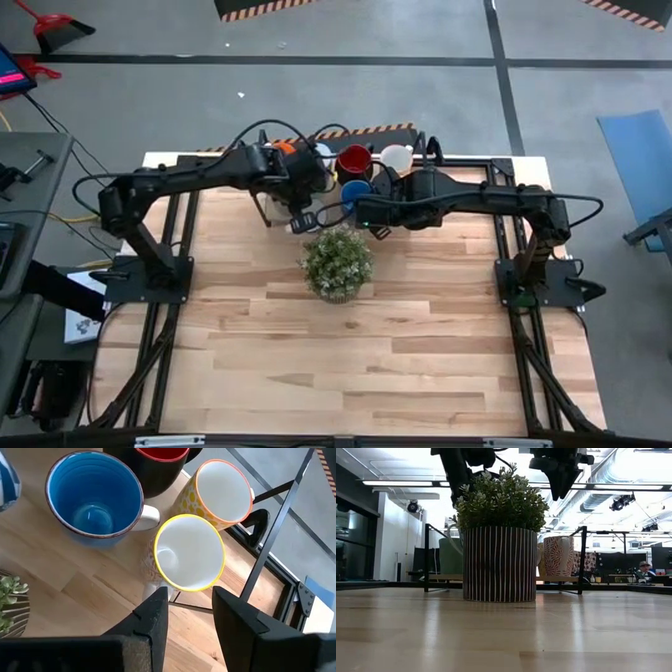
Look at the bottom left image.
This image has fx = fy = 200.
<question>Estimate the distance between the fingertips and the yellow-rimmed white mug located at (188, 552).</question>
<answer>0.153 m.</answer>
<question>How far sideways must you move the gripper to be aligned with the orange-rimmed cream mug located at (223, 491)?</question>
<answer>0.058 m right.</answer>
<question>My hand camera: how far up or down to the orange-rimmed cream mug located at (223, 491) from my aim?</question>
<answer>0.048 m up.</answer>
